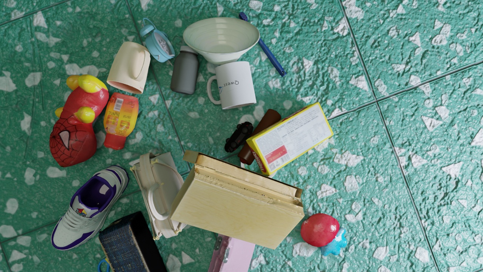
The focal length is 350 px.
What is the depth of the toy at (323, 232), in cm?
85.0
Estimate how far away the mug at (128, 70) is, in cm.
80.7
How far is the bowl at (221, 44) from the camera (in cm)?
81.3
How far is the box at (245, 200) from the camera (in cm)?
73.6
